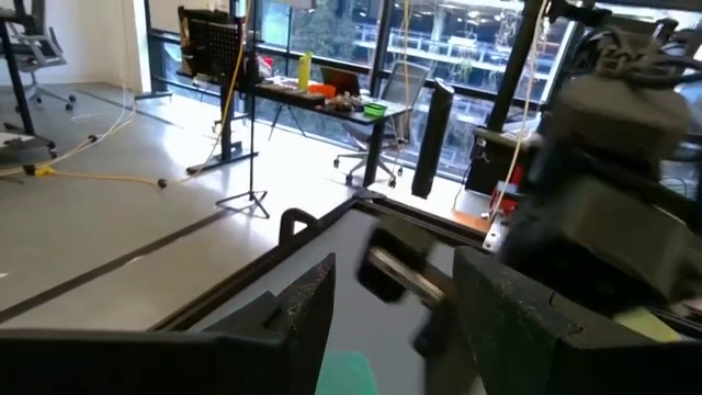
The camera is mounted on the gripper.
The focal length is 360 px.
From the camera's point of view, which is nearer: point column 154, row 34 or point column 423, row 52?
point column 423, row 52
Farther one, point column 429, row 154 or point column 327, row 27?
point column 327, row 27
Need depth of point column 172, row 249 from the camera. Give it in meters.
1.88
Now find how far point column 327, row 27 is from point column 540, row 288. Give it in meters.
3.71
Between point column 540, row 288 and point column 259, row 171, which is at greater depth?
point column 259, row 171
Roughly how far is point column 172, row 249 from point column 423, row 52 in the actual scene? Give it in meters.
2.61
